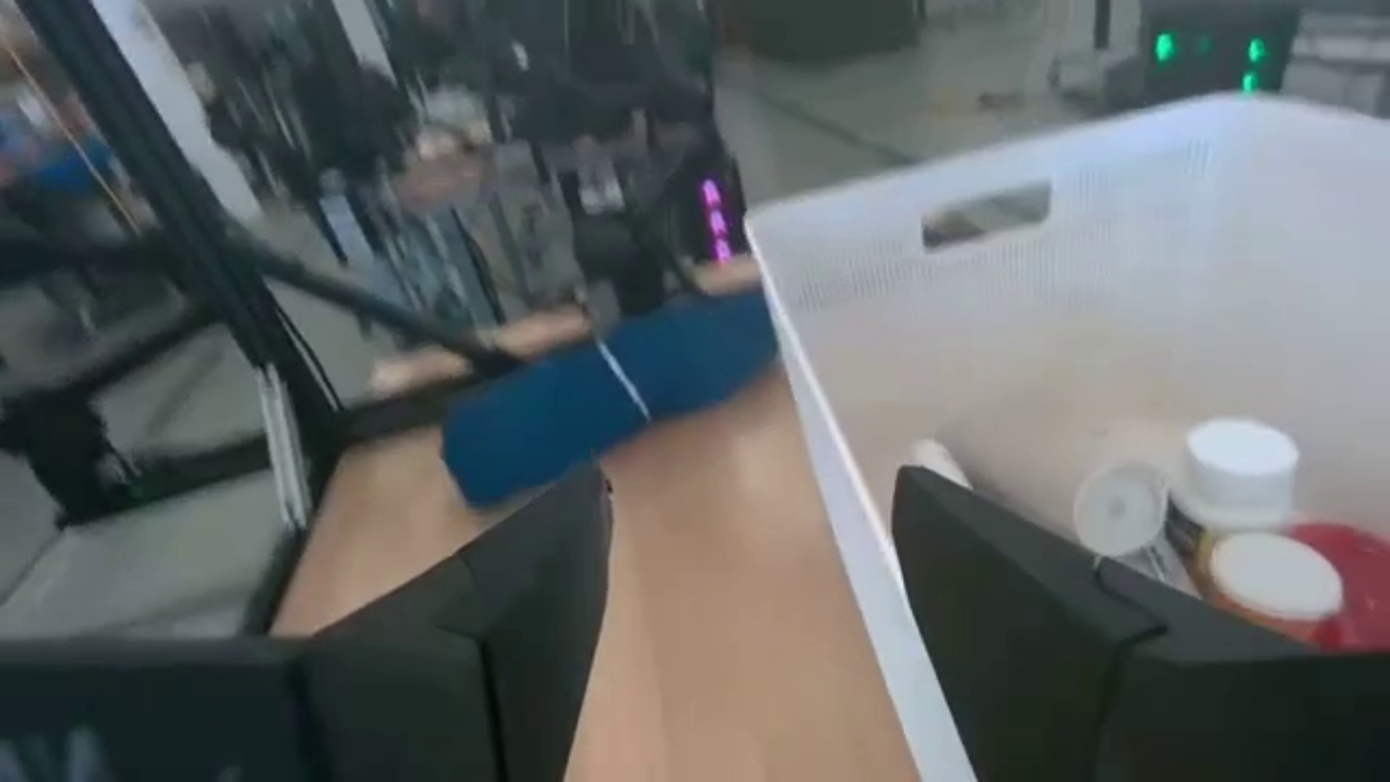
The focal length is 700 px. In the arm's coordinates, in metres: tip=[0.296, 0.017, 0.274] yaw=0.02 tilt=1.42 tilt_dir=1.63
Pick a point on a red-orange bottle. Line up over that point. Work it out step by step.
Red-orange bottle: at (1273, 585)
Going straight down, the gripper lands: below the picture
Error right in the picture ≈ 0.208 m
Error up in the picture ≈ 0.143 m
Picture right, in the arm's axes = (cos(yaw), sin(yaw)) = (cos(0.02), sin(0.02)) = (1.000, 0.020)
Picture up, in the arm's axes = (-sin(yaw), cos(yaw)) = (-0.020, 1.000)
Move = error right · picture right + error up · picture up = 0.208 · (1.000, 0.020) + 0.143 · (-0.020, 1.000) = (0.205, 0.147) m
New position = tip + move = (0.296, 0.017) + (0.205, 0.147) = (0.501, 0.164) m
Distance to move = √(0.205² + 0.147²) = 0.252 m
Lined up already (within 0.02 m)? 0.252 ≥ 0.02, so no
